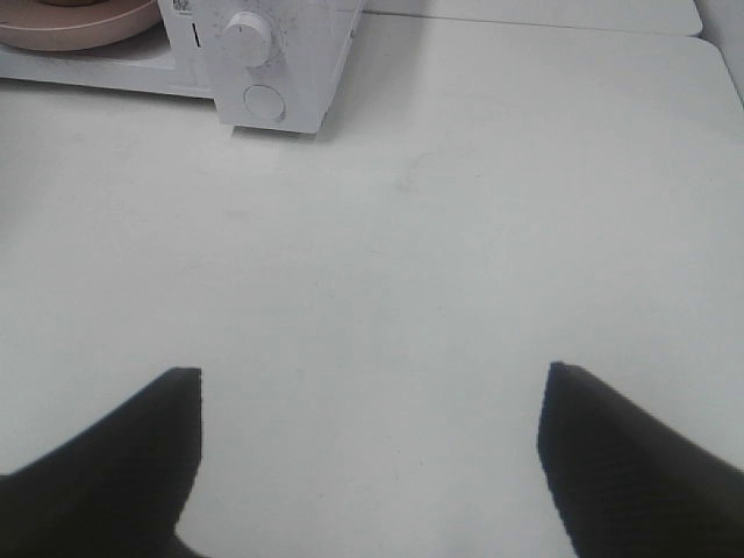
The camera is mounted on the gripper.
Measured along the approach axis, the fingertips are short of the microwave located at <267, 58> by 37.5 cm.
The TCP, moving up or down in the tool frame to center on the round button located at <249, 35>, needs to go 7.1 cm up.
Pointing the fingers straight at the microwave calls for a shift of 7.3 cm to the left and 5.4 cm up.
In the left-right direction, the round button located at <249, 35> is displaced from the claw by 8.4 cm to the left.
The approach-axis offset between the TCP and the round button located at <249, 35> is 36.7 cm.
